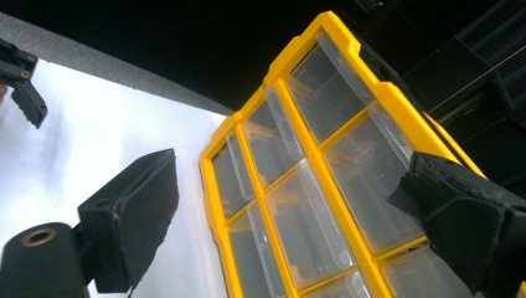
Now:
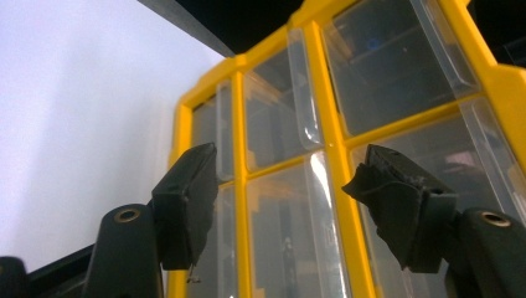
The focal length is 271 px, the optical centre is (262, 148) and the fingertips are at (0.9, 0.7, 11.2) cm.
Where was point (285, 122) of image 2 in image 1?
[281, 149]
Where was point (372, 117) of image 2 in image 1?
[331, 128]
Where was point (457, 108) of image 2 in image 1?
[369, 110]
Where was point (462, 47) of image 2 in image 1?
[360, 77]
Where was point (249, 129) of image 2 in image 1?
[257, 160]
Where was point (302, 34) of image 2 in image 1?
[273, 88]
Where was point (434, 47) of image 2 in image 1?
[347, 79]
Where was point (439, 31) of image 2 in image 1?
[348, 70]
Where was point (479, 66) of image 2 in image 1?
[369, 85]
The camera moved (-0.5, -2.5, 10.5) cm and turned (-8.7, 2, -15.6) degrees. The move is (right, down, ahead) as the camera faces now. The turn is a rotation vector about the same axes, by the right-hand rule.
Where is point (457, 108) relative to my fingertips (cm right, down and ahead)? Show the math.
Same point in image 1: (369, 110)
Lens distortion: small
With the camera's turn undone = (369, 110) rotated by (8.7, -2, 15.6) degrees = (373, 98)
Shift in x = 373 - 457 = -84 px
Pixels from centre = 373 - 262 = 111 px
Depth = (focal length * move right - pixels from centre * move ahead) / shift = (271 * (-0.5) - 111 * 10.5) / (-84) = (-135.5 - 1165.5) / (-84) = -1301 / (-84) = 15.5 cm
Right of the camera ~ 11.3 cm
Down from the camera ~ -2.3 cm
From the fingertips = (right, down, depth) - fingertips = (11.3, -2.3, 15.5) - (0.9, 0.7, 11.2) = (10.4, -3.0, 4.3) cm
If I closed now, would that point be between the fingertips? no
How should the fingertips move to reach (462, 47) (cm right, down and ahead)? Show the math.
Same point in image 1: (360, 77)
Lens distortion: small
With the camera's turn undone = (360, 77) rotated by (8.7, -2, 15.6) degrees = (375, 62)
Shift in x = 375 - 462 = -87 px
Pixels from centre = 375 - 262 = 113 px
Depth = (focal length * move right - pixels from centre * move ahead) / shift = (271 * (-0.5) - 113 * 10.5) / (-87) = (-135.5 - 1186.5) / (-87) = -1322 / (-87) = 15.2 cm
Right of the camera = (x - centre x) * depth / focal length = (462 - 262) * 15.2 / 271 = 11.2 cm
Down from the camera = (y - centre y) * depth / focal length = (47 - 148) * 15.2 / 271 = -5.7 cm
From the fingertips = (right, down, depth) - fingertips = (11.2, -5.7, 15.2) - (0.9, 0.7, 11.2) = (10.3, -6.4, 4.0) cm
If I closed now, would that point be between the fingertips? no
